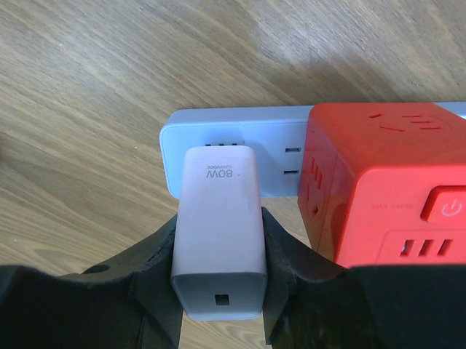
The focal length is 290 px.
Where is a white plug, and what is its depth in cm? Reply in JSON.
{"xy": [219, 268], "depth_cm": 9.2}
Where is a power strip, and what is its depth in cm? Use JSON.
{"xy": [272, 130], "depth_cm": 13.5}
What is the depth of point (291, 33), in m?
0.137
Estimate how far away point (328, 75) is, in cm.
14.7
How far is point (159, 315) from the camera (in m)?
0.084
